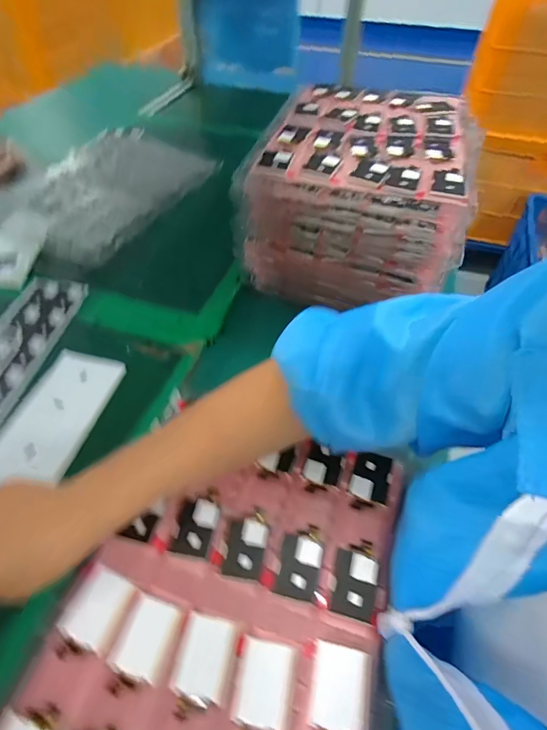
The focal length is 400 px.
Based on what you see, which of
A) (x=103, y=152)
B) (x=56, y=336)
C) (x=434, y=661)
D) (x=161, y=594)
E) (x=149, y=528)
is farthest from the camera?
(x=103, y=152)

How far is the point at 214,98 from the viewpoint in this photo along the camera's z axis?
1110 millimetres

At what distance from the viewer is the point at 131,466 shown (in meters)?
0.292

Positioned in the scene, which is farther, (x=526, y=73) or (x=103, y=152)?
(x=526, y=73)

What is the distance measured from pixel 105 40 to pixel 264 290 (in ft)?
5.275

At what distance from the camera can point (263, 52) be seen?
3.860ft

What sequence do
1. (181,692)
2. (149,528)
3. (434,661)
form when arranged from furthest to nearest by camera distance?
1. (149,528)
2. (181,692)
3. (434,661)

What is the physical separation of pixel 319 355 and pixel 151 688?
25.5 centimetres

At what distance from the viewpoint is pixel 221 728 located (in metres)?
0.257

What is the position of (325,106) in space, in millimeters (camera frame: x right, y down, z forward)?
(73, -361, 561)

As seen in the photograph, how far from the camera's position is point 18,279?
538mm

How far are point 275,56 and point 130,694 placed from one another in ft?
4.818

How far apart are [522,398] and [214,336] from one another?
0.373 m

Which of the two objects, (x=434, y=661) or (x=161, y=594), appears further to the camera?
(x=161, y=594)

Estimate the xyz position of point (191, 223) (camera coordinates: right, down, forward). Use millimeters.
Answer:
(-126, -216, 614)

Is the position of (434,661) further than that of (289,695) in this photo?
No

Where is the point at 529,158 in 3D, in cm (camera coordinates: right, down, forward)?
(81.5, -65.8, 127.9)

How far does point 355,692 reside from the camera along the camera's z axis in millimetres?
270

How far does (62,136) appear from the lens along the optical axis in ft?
4.134

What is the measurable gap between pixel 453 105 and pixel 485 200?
3.314 feet

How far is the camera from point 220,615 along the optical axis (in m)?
0.299

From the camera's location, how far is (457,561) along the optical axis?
220mm

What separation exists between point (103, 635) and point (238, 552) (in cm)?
11.0
